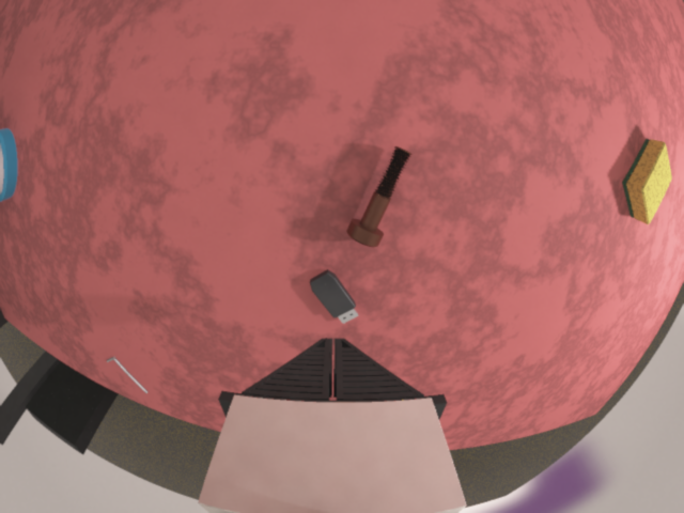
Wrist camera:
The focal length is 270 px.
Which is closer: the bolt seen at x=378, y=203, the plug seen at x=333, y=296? The bolt
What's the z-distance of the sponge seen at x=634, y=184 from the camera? 150 mm
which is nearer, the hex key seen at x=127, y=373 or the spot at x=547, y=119 The spot at x=547, y=119
